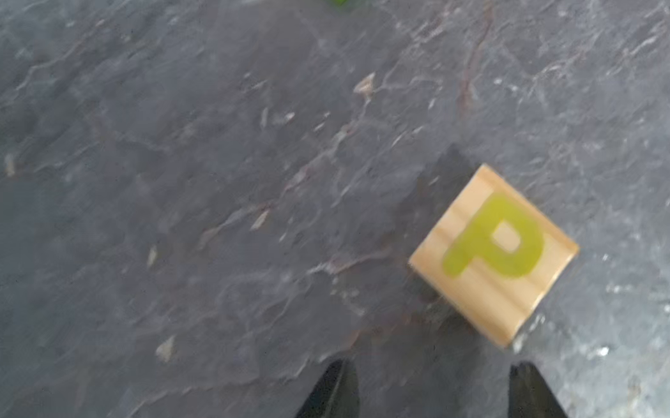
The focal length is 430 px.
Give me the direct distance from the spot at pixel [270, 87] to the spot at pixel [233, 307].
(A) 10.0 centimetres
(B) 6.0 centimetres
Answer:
(B) 6.0 centimetres
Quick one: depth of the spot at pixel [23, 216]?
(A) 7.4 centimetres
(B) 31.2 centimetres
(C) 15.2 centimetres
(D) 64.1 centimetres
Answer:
(C) 15.2 centimetres
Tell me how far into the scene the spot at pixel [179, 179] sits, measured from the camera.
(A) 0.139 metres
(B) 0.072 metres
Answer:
(A) 0.139 metres
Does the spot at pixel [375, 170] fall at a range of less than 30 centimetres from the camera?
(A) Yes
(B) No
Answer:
(A) Yes
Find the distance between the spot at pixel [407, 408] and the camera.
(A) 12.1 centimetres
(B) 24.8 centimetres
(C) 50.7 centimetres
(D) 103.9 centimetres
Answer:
(A) 12.1 centimetres
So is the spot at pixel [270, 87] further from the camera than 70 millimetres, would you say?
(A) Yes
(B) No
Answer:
(A) Yes
